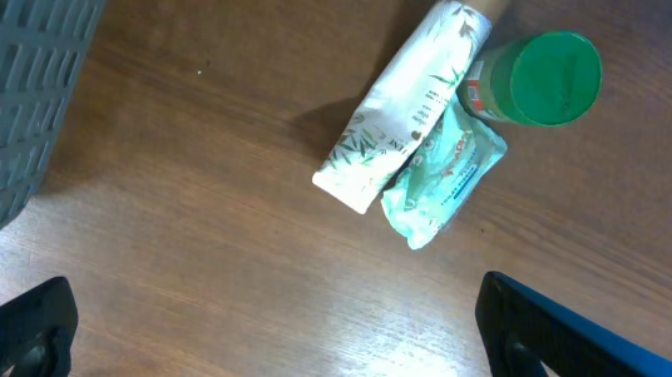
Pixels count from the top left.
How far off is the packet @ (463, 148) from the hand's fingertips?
275 millimetres.
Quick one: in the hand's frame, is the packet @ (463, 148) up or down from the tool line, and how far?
Down by 67 millimetres.
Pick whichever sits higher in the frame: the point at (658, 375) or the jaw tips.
The jaw tips.
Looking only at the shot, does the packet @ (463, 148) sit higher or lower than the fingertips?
Higher.
